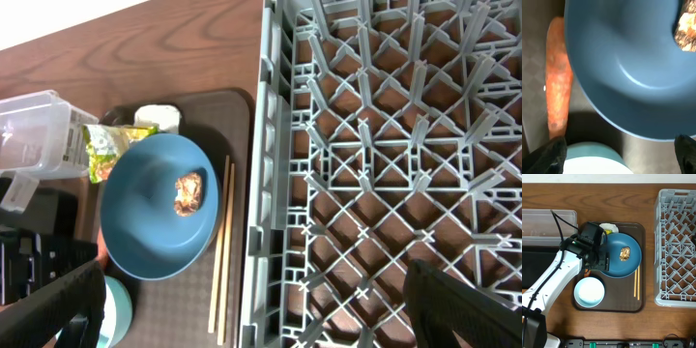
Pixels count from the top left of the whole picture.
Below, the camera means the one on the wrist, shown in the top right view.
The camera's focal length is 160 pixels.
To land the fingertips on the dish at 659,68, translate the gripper 46mm right, 10mm up and 107mm forward.
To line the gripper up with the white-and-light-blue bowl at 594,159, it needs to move 26mm left.
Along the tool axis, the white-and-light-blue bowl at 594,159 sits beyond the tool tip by 35mm.
